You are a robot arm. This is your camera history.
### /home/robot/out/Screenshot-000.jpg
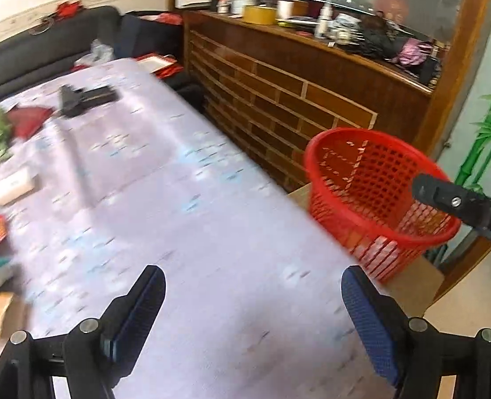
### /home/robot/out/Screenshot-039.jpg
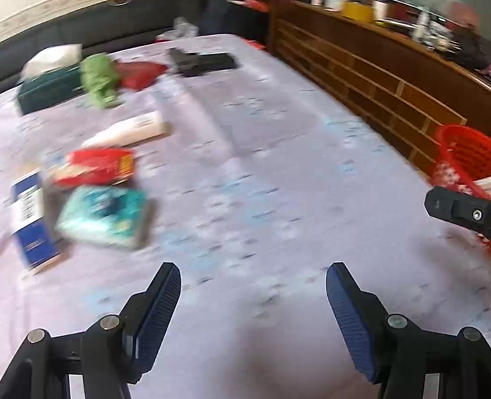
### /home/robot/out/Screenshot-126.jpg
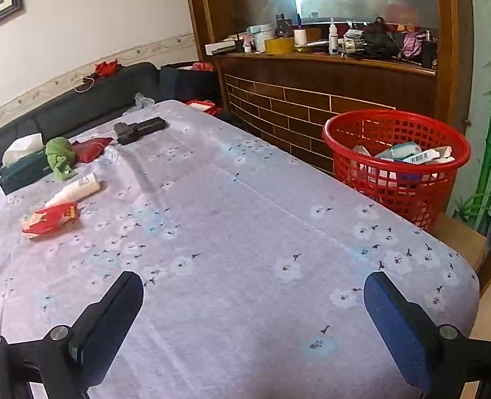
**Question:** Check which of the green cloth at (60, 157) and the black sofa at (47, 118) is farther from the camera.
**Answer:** the black sofa

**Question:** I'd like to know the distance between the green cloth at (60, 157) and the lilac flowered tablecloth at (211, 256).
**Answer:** 17.7 inches

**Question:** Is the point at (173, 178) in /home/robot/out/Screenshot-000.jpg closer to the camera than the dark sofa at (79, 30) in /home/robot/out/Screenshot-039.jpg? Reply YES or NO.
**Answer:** YES

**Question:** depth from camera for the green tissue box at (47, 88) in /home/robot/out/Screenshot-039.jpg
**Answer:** 14.3 inches

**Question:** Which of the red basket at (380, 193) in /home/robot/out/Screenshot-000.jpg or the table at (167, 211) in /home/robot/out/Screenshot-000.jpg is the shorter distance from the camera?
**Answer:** the table

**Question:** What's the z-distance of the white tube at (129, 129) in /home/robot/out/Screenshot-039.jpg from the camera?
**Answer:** 11.3 inches

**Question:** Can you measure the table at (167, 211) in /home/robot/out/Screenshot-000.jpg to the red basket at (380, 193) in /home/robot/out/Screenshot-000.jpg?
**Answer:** 12.9 inches

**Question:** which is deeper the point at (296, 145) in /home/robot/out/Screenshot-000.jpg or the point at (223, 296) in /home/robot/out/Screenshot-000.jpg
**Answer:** the point at (296, 145) in /home/robot/out/Screenshot-000.jpg

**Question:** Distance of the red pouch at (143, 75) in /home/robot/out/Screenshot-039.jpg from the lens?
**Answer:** 16.5 inches

